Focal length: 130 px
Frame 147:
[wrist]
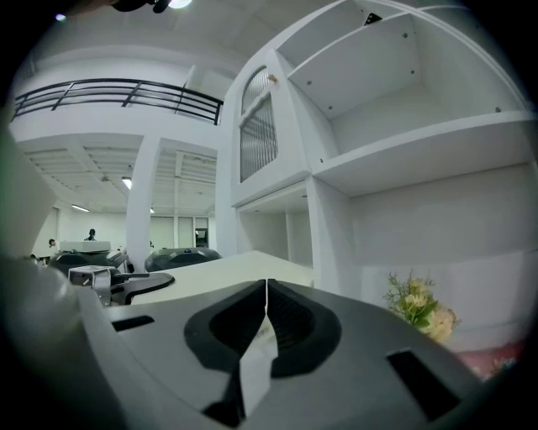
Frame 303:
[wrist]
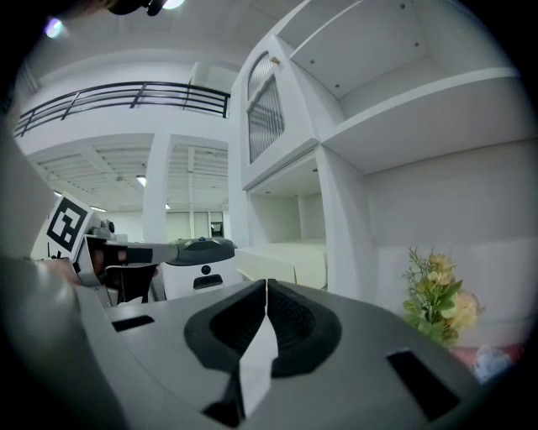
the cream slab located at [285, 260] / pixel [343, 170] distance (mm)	198
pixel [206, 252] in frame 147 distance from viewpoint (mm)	726
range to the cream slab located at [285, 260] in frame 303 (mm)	169
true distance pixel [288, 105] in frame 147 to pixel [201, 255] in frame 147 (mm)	754
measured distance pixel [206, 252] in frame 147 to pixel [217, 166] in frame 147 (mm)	1116
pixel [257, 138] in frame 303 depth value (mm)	332
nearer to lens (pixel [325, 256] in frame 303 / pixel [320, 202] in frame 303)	pixel [325, 256] in frame 303
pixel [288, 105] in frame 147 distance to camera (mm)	221
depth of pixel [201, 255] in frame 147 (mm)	651
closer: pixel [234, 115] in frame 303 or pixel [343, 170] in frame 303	pixel [343, 170] in frame 303
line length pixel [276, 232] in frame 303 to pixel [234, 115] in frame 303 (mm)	1655
